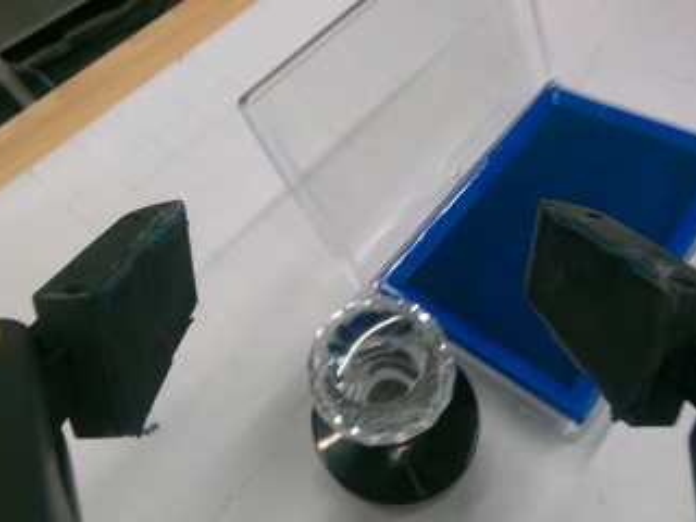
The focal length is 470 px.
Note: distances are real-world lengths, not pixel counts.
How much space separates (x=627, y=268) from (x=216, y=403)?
0.150 metres

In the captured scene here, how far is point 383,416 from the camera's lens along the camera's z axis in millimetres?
108

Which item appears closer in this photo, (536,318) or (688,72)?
(536,318)

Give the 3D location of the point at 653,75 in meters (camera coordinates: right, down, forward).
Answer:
(0.152, -0.093, 0.237)

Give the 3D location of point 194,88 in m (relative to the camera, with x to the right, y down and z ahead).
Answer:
(-0.097, -0.109, 0.294)

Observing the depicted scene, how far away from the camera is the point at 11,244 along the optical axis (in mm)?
245

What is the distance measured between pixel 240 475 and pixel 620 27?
0.293m

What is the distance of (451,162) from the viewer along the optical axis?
0.228 meters

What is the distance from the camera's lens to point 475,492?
152 millimetres

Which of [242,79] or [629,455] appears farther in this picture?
[242,79]

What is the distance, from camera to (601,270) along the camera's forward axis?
0.087 metres

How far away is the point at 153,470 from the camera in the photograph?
17.0cm

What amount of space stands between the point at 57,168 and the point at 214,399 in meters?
0.186

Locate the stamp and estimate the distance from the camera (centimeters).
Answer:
(388,409), 10.8 centimeters

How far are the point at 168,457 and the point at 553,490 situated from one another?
133 mm

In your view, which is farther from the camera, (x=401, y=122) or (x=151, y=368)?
(x=401, y=122)

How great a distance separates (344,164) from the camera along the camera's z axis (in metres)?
0.191

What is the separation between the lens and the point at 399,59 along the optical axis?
0.183 m
